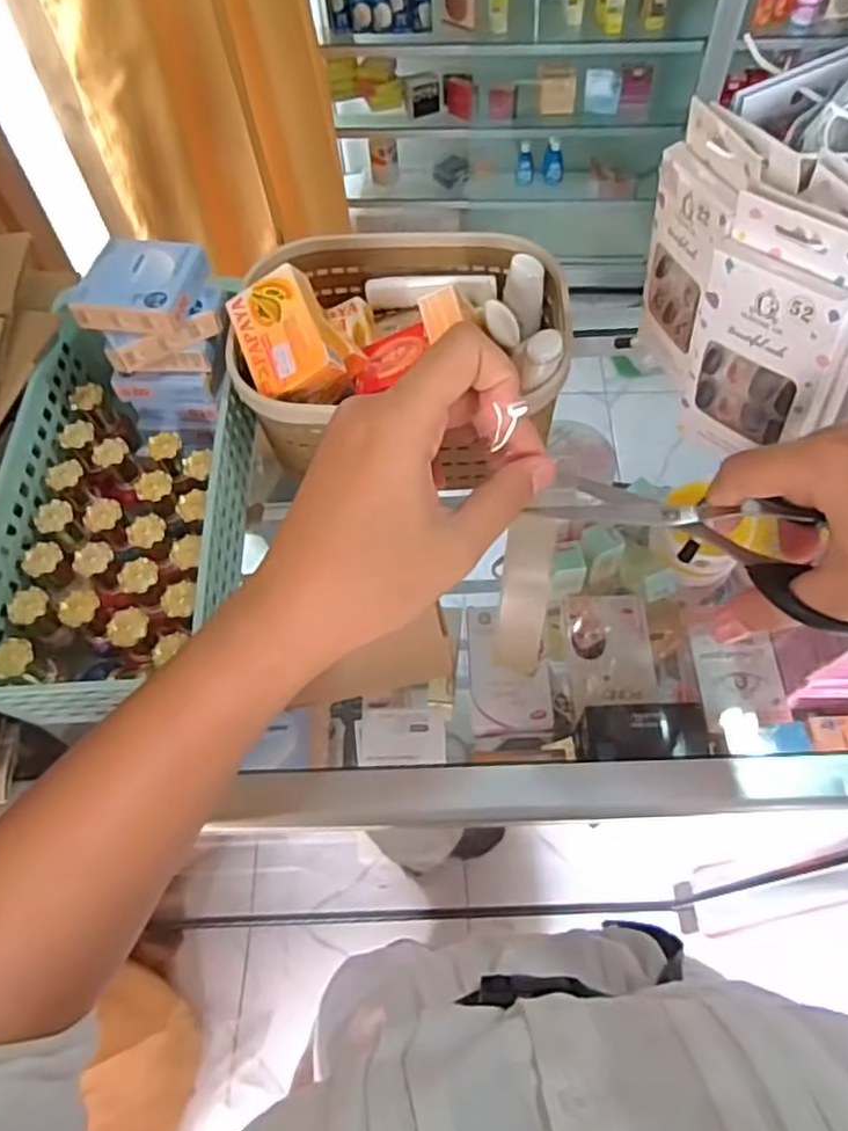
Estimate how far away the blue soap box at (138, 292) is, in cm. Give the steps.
Edges: (75, 286), (205, 290)
True size ≈ 8.1 cm
Size in the image = √((205 − 75)² + (290 − 286)²) = 130 px
Focal length ≈ 720 px
Distance from the camera = focal length × true size / size in the image = 720 × 8.1 / 130 = 44.9 cm
